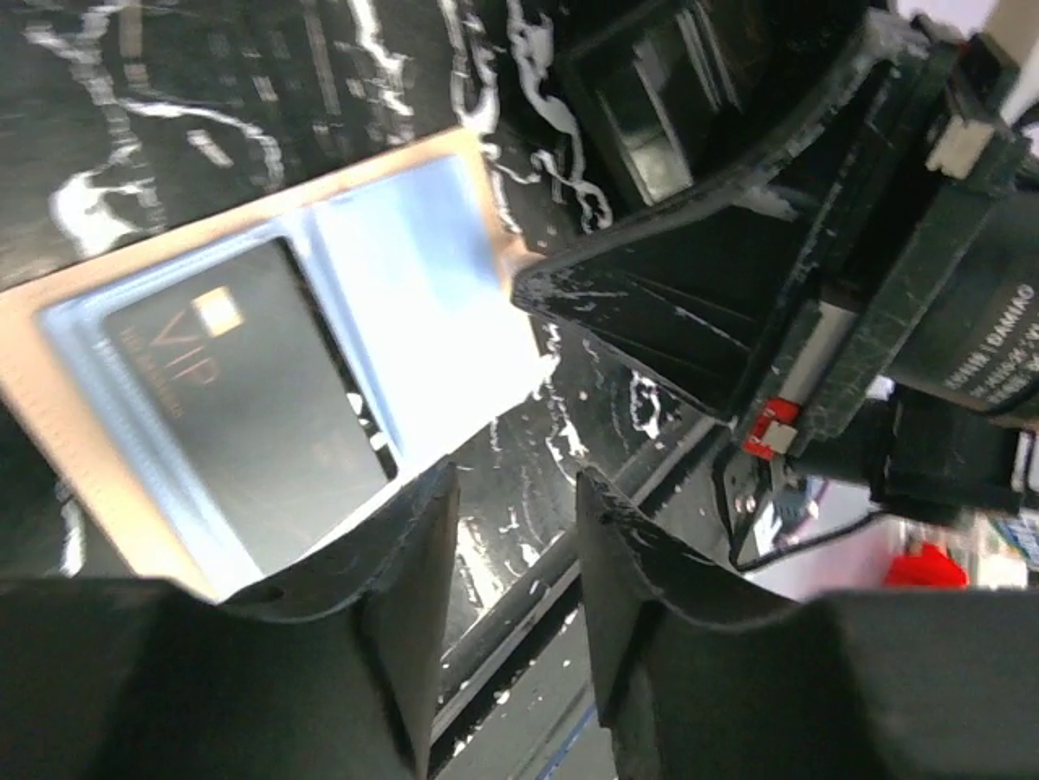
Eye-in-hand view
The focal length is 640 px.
Longest side of the black VIP credit card — how long? Tell me briefly. Answer: 0.088 m end to end.
